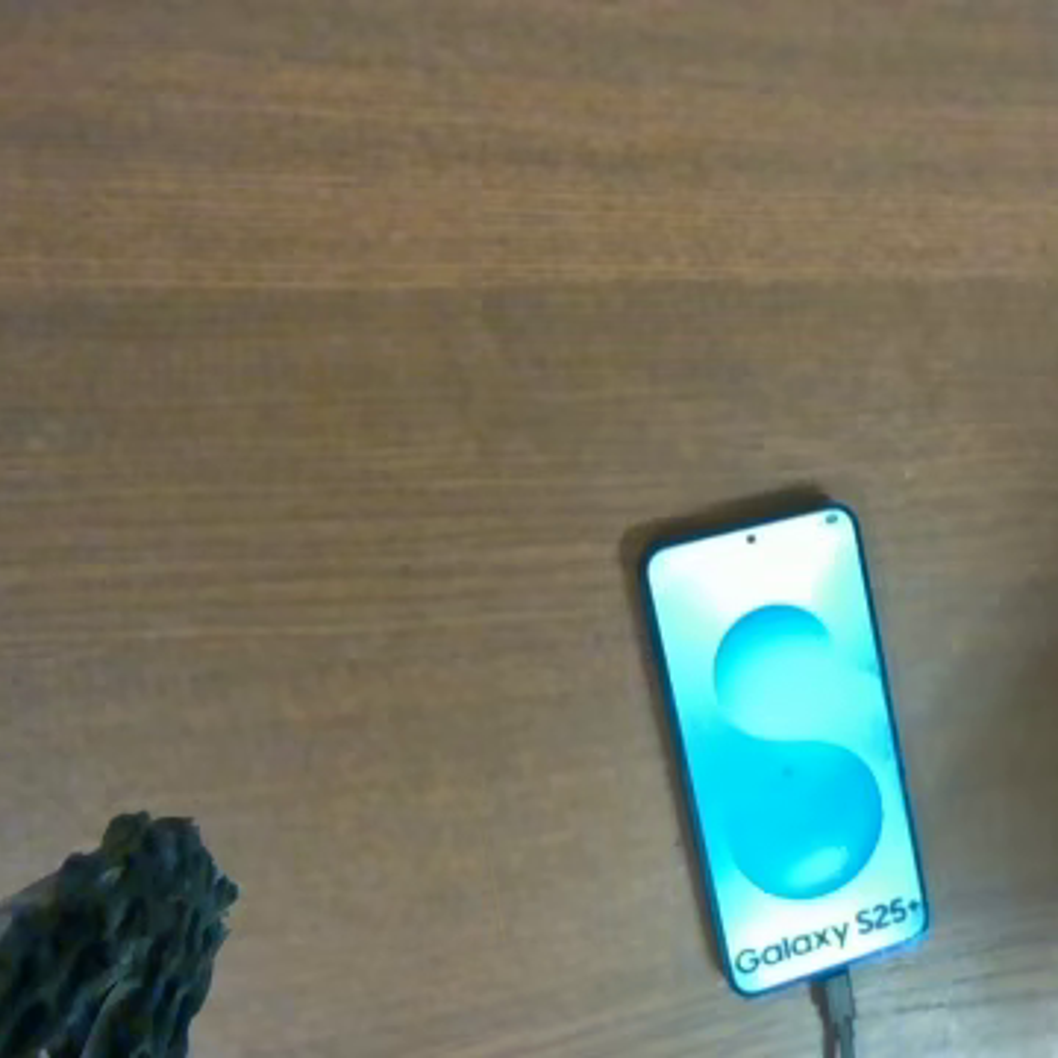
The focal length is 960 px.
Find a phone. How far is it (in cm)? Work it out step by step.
Location: (759, 589)
Edges: (744, 527), (833, 967)
Apparent size = sqrt((833 - 744)^2 + (967 - 527)^2) = 449 px
Physical size: about 15.4 cm
Depth = focal length * physical size / apparent size = 960 * 15.4 / 449 = 32.9 cm
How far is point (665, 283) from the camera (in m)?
0.307
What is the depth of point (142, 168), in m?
0.268
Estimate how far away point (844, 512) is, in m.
0.318
